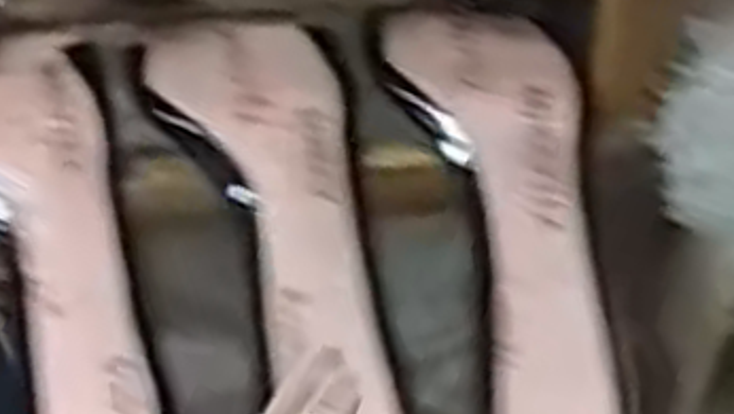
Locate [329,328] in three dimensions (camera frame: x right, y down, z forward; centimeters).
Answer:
(-1.2, 4.0, 49.1)

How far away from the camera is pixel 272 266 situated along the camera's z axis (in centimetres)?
49.7

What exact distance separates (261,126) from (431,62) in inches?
2.64

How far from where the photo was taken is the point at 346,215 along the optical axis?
1.640ft

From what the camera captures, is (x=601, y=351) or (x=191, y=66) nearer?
(x=601, y=351)

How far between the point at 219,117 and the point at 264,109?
0.016 metres

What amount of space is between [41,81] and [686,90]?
0.224 m

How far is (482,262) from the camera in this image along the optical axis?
1.665ft

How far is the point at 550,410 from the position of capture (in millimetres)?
480

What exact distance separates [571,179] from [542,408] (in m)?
0.080

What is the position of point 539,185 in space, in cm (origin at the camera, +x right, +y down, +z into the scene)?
(5.9, -0.7, 50.8)

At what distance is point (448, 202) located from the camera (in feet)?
1.698

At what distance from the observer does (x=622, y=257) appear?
1.725ft

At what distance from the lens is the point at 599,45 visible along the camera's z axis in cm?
51.7

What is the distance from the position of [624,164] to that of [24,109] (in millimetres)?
210

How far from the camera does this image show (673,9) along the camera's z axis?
0.512 meters

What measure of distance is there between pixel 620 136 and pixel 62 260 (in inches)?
7.75

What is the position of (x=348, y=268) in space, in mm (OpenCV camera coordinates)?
(-6, 20, 496)

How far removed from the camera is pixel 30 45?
544 millimetres
